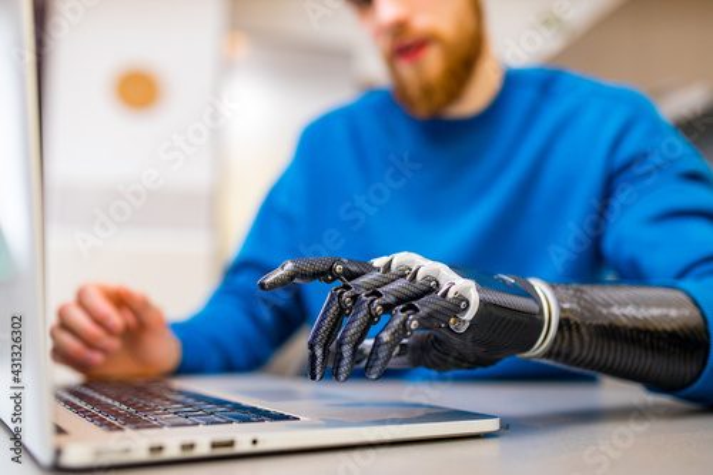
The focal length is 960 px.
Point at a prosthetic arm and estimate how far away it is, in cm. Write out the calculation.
Position in the image: (498, 321)
Endpoints: (258, 283), (708, 338)
Size in pixels = √((708 - 258)² + (338 - 283)²) = 453 px
Physical size ≈ 30.9 cm
Distance from the camera = focal length · physical size / size in pixels = 960 · 30.9 / 453 = 65.5 cm
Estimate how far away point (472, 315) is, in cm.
61.1
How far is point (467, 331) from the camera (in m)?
0.624
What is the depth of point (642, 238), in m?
0.987
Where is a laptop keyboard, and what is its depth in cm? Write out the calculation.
Position in the image: (154, 407)
Endpoints: (54, 398), (297, 418)
Size in pixels = √((297 - 54)² + (418 - 398)²) = 244 px
Physical size ≈ 16.8 cm
Distance from the camera = focal length · physical size / size in pixels = 960 · 16.8 / 244 = 66.1 cm
